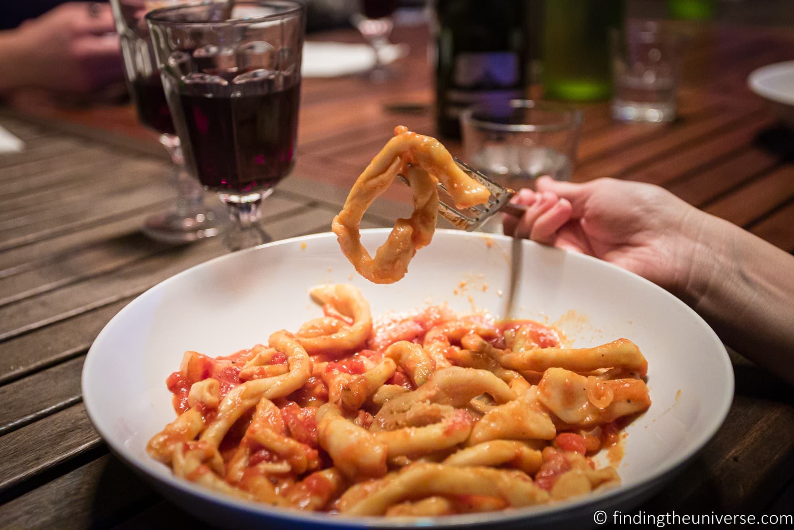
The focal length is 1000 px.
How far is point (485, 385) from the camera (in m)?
0.465
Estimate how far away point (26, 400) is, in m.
0.489
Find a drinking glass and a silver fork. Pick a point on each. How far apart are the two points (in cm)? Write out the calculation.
Drinking glass: at (521, 142), depth ≈ 67.1 cm
Silver fork: at (477, 210), depth ≈ 51.6 cm
Offset across the image ≈ 6.8 cm
Depth offset = 67.1 - 51.6 = 15.5 cm
Distance = √(offset across the image² + depth offset²) = √(6.8² + 15.5²) = 16.9 cm
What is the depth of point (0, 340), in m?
0.543
